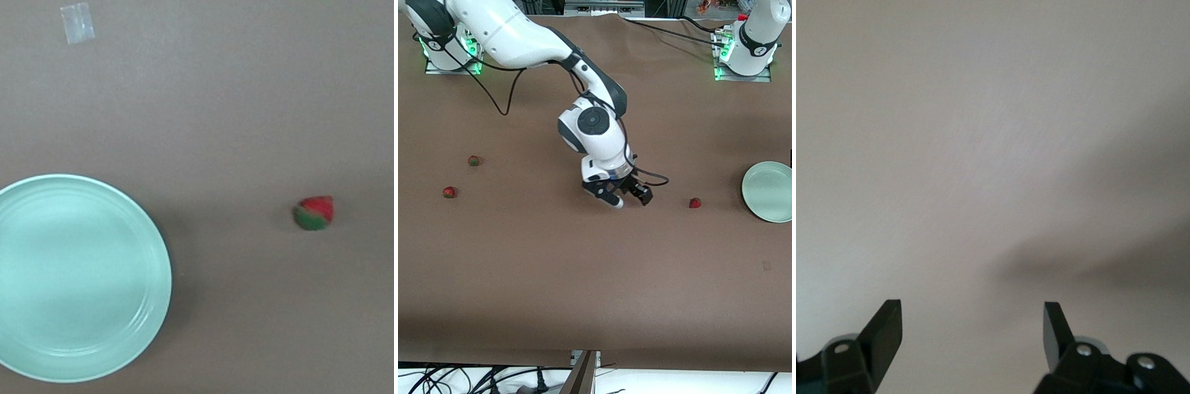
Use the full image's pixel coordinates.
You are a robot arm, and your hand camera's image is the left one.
(1) I need the width of the small pale scrap at pixel 77,23.
Solution: 2.6 centimeters or so.
(2) From the small pale scrap at pixel 77,23, how far is the plate at pixel 63,280?
Solution: They're about 22.9 centimeters apart.
(3) Camera distance of the small pale scrap at pixel 77,23?
Solution: Approximately 39.7 centimeters.
